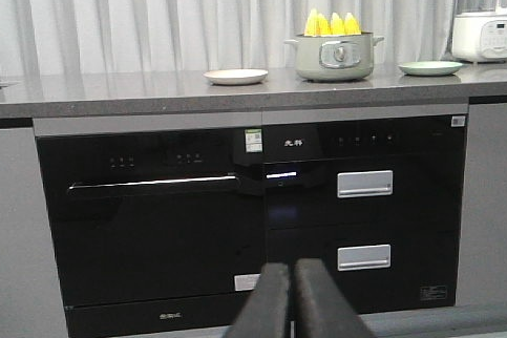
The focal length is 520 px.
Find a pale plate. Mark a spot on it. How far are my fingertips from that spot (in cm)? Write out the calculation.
Where the fingertips would meet: at (291, 297), depth ≈ 12.0 cm
Pale plate: at (231, 77), depth ≈ 150.6 cm
Ahead = object depth - fingertip depth = 150.6 - 12.0 = 138.6 cm
Right of the fingertips ≈ -16.9 cm
Down from the fingertips ≈ -29.1 cm
Total distance = sqrt(ahead^2 + right^2 + down^2) = sqrt(138.6^2 + (-16.9)^2 + (-29.1)^2) = 142.6 cm
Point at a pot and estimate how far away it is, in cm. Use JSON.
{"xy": [324, 57], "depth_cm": 148.1}
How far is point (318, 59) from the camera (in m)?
1.490
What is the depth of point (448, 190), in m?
1.558
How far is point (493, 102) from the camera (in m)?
1.497
